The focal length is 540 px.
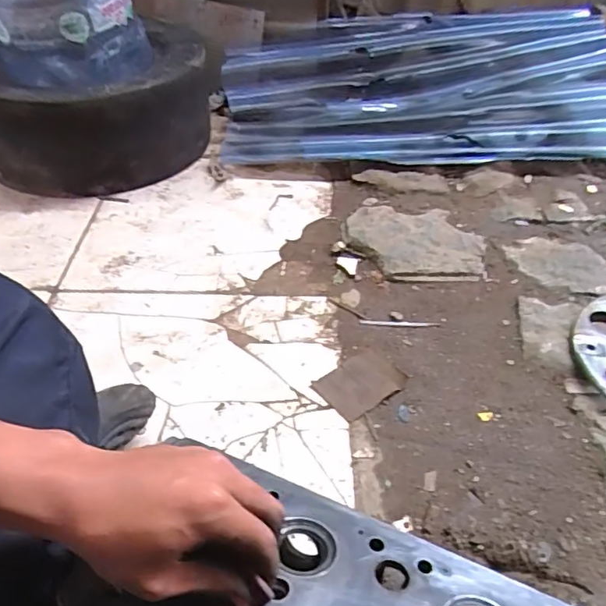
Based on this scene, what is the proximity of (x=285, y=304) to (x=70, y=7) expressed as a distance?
58.0 cm

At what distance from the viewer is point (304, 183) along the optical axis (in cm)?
102.8

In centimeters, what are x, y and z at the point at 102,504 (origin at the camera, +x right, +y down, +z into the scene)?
(-10.8, 10.9, 29.2)

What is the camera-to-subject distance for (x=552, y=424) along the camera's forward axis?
1.964ft

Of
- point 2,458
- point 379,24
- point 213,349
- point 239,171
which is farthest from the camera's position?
point 379,24

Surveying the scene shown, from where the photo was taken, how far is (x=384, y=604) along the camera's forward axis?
34.0cm

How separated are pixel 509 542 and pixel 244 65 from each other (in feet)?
3.50

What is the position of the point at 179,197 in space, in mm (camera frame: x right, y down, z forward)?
(-217, -183, 983)

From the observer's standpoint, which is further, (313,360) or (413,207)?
(413,207)

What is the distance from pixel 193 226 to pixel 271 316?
26.1cm

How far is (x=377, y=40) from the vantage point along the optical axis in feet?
3.85

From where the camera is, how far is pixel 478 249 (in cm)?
82.8

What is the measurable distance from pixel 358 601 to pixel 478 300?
512 millimetres

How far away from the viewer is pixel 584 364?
2.109ft

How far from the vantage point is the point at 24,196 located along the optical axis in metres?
0.99

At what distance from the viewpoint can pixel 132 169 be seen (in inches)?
37.89

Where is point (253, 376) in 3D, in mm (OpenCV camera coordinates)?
(-60, 91, 666)

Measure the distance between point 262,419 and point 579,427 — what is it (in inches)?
14.03

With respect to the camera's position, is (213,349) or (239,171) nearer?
(213,349)

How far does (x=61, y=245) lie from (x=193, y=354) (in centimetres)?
34.0

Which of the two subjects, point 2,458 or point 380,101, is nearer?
point 2,458

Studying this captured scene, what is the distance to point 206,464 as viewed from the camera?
1.034ft

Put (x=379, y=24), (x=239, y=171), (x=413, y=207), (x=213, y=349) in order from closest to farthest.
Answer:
(x=213, y=349) < (x=413, y=207) < (x=239, y=171) < (x=379, y=24)
